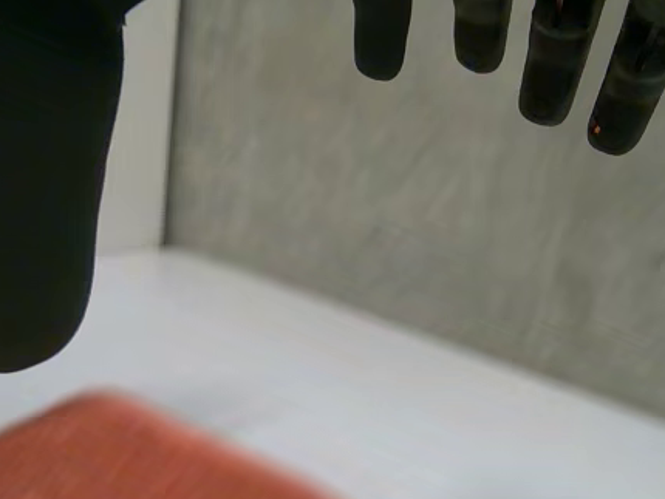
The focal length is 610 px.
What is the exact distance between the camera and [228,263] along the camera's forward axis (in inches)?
34.42

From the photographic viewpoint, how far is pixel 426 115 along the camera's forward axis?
67.4 cm

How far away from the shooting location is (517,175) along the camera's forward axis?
619mm

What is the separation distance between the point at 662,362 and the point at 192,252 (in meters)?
0.638

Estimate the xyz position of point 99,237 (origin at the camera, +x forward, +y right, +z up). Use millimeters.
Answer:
(842, -315, 16)

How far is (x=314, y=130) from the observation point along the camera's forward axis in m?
0.764

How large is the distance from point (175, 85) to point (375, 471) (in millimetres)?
660

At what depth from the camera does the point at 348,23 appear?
721 mm

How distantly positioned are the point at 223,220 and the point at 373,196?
0.253 m

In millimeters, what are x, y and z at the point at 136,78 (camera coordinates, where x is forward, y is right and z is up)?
(836, -260, 227)

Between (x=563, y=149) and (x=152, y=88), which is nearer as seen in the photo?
(x=563, y=149)

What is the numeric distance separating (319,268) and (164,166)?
0.296 metres

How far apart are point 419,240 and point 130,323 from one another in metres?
0.324

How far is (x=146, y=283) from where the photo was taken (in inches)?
29.68

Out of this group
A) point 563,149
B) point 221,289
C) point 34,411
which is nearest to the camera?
point 34,411

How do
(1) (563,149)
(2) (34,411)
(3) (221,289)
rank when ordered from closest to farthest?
(2) (34,411) → (1) (563,149) → (3) (221,289)

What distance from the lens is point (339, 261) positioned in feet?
2.497

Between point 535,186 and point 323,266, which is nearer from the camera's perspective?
point 535,186

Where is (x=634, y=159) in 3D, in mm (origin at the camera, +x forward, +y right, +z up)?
(553, 278, 82)

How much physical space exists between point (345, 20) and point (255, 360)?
0.408 metres

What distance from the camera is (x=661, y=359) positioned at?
55.2 centimetres

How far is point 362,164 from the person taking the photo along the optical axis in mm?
728

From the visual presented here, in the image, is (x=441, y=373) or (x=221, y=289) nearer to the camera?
(x=441, y=373)
